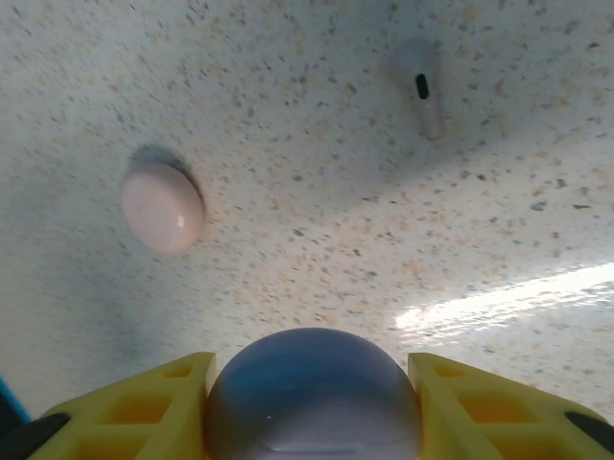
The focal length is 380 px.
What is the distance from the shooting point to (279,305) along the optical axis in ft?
0.660

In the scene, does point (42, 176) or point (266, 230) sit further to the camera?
point (42, 176)

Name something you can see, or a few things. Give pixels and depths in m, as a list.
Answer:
- round lilac charging case (312, 398): 0.075 m
- pink case (163, 206): 0.184 m

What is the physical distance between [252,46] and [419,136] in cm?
7.7

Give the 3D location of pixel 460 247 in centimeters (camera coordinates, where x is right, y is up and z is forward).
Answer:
(5.9, -0.5, 14.5)

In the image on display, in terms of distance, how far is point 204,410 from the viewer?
7.9 centimetres

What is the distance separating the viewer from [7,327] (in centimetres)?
39.9

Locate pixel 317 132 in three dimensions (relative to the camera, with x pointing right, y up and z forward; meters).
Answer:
(0.004, 0.041, 0.154)

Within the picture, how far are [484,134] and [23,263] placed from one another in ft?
1.206

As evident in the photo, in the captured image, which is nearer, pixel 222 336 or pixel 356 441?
pixel 356 441

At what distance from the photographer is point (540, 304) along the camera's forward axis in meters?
0.140

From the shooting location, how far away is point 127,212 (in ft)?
0.653

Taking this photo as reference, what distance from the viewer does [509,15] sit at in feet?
0.365

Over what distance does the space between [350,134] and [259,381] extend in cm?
10.3

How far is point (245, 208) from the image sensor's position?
0.186 metres

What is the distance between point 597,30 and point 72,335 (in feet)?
1.314

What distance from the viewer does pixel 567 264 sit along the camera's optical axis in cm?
13.0

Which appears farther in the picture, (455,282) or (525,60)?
(455,282)
